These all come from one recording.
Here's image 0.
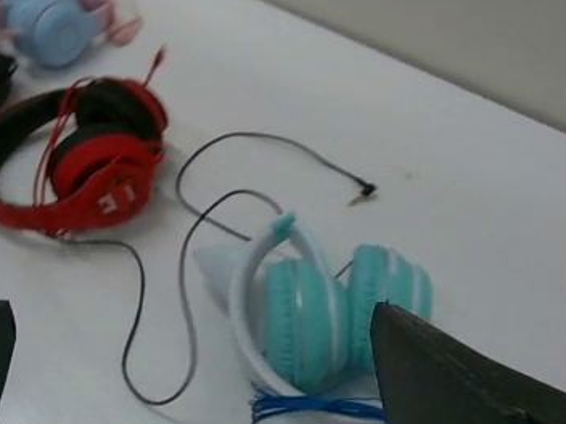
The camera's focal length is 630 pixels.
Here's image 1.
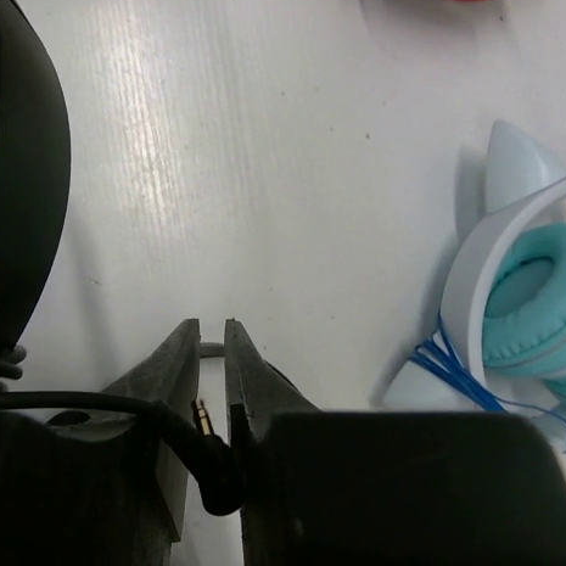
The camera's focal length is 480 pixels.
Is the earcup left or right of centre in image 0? left
